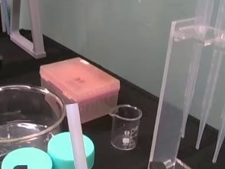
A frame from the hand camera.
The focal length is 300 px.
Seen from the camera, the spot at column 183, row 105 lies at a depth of 337 mm.
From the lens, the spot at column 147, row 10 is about 894 mm away.
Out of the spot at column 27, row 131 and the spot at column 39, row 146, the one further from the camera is the spot at column 27, row 131.
